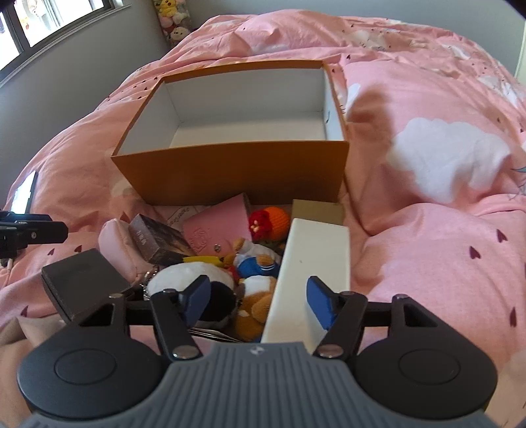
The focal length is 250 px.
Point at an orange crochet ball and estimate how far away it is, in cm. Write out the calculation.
Position in the image: (280, 220)
Opposite edges: (275, 206), (281, 240)
Apparent size = √((281 - 275)² + (240 - 206)²) = 35 px
True size ≈ 4.0 cm
Depth = focal length · true size / apparent size = 250 · 4.0 / 35 = 28.6 cm
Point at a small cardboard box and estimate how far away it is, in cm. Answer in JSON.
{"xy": [262, 129], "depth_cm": 43.5}
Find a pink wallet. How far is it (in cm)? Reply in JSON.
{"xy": [210, 232], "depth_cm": 32.6}
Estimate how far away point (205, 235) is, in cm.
32.9
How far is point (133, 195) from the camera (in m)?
0.36
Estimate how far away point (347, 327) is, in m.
0.07
